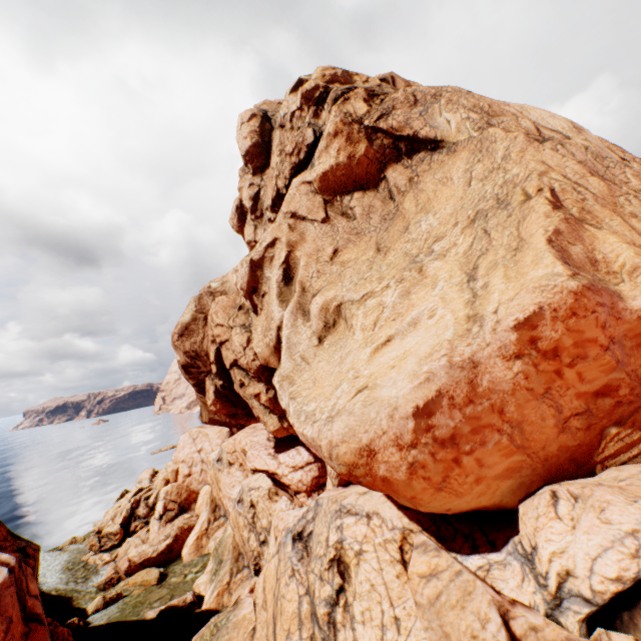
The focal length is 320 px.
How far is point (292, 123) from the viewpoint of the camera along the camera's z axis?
17422 millimetres

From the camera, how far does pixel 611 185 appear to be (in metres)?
11.2

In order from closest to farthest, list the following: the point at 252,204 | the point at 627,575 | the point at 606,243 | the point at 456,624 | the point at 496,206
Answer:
the point at 627,575 < the point at 456,624 < the point at 606,243 < the point at 496,206 < the point at 252,204

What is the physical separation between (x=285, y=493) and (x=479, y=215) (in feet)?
66.3

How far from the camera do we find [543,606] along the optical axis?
671 centimetres

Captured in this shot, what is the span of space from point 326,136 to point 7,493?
310 ft

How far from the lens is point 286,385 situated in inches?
379

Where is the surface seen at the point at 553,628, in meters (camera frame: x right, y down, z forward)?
(4.57, 6.04, 6.29)

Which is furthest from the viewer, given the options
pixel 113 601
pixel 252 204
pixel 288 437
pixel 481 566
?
pixel 113 601

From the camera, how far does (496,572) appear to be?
25.5 feet

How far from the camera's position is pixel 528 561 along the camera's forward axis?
7.41 m

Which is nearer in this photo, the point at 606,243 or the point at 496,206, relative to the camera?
the point at 606,243

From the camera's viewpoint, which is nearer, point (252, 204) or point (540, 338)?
point (540, 338)

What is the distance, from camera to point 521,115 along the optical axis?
16.6 meters

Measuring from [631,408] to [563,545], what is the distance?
13.6 feet

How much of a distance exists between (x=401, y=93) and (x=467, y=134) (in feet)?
15.4

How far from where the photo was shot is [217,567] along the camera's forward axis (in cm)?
2477

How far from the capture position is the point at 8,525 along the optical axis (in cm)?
4950

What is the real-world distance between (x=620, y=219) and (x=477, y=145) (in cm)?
640

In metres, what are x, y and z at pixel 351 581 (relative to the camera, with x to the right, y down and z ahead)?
(0.85, 7.29, 8.96)

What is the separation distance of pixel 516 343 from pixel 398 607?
7.30m

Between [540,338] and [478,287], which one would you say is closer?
[540,338]

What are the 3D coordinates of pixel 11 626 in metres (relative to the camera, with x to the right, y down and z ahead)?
(-9.41, 9.32, 9.76)
